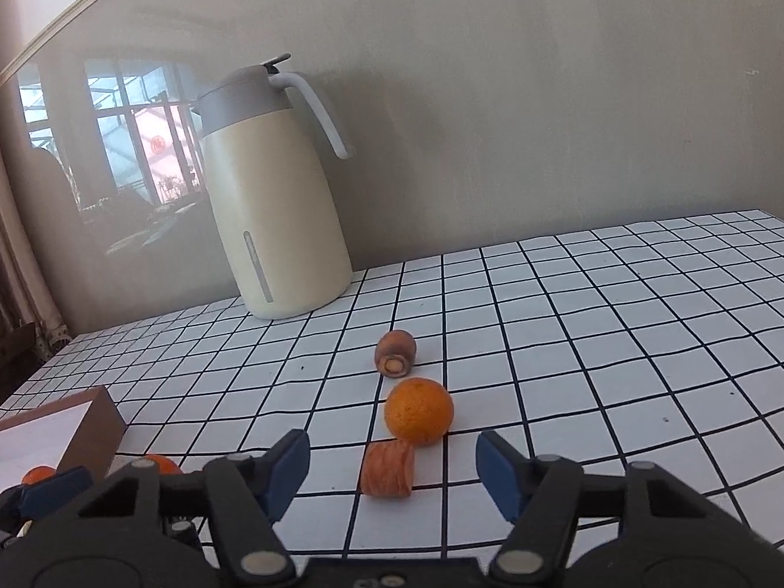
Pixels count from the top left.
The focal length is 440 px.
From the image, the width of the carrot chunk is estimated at three centimetres.
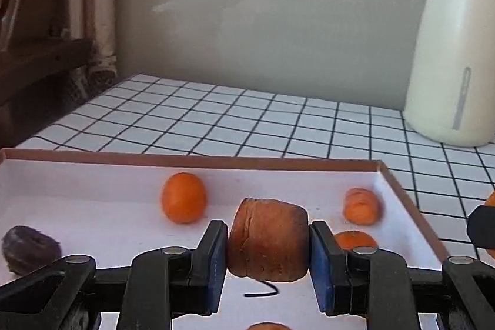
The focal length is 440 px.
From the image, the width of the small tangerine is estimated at four centimetres.
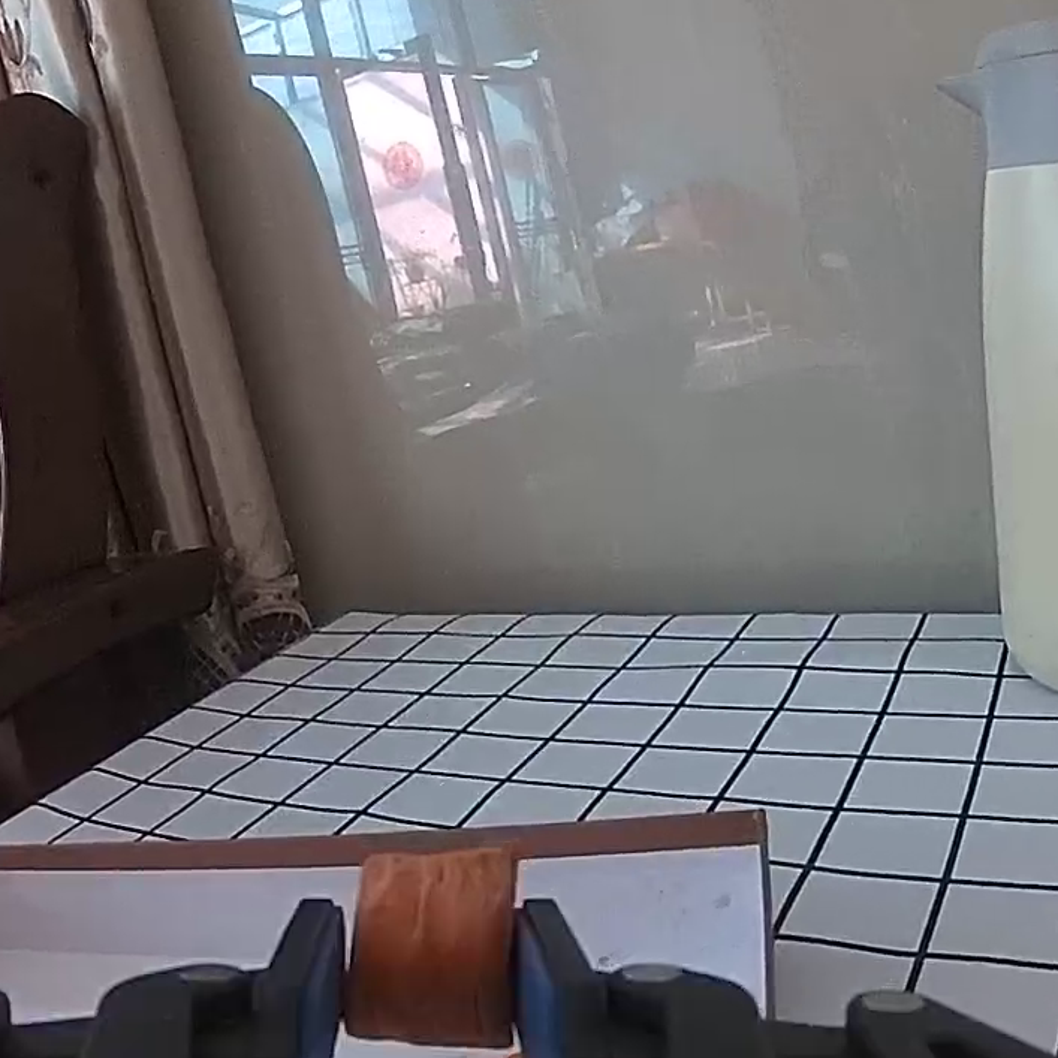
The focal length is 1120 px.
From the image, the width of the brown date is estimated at two centimetres.
